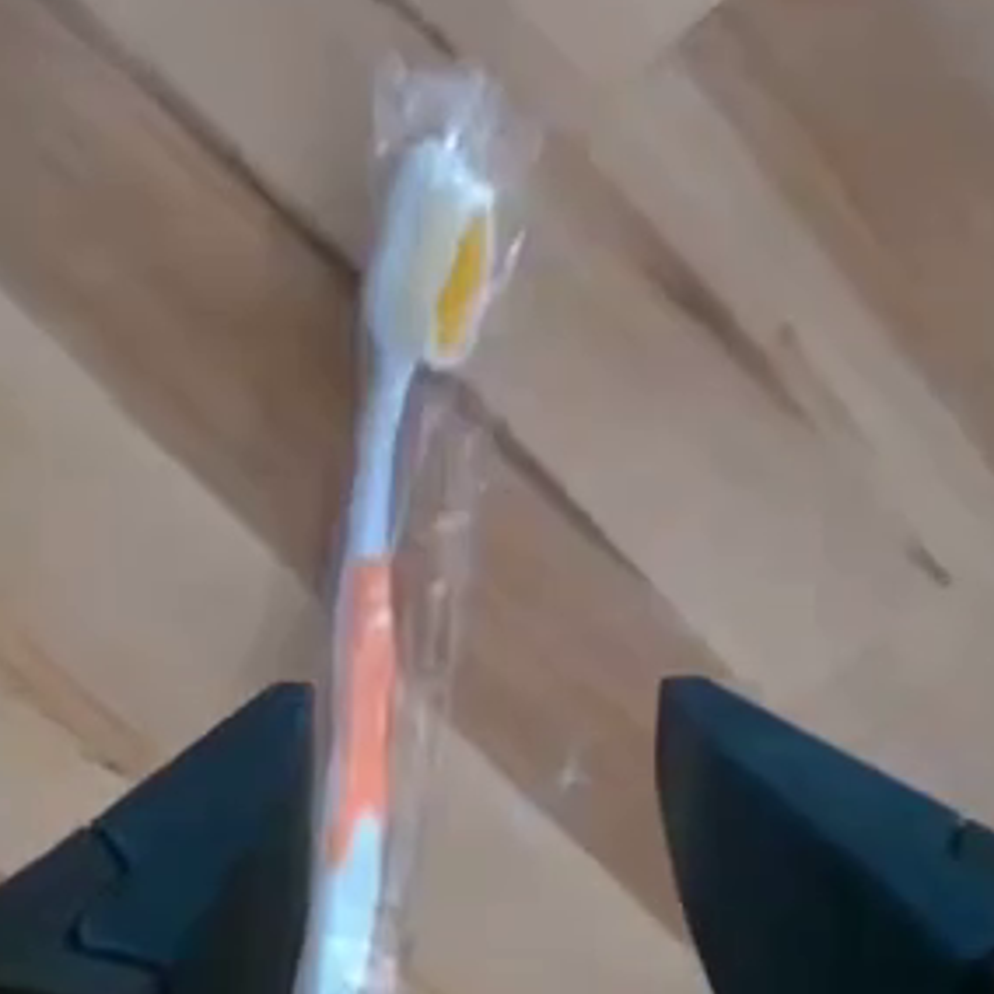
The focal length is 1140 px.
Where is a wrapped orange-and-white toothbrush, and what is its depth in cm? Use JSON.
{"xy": [376, 544], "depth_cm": 18.6}
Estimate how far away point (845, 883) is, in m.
0.07
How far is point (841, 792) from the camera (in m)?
0.08
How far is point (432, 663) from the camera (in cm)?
19.4
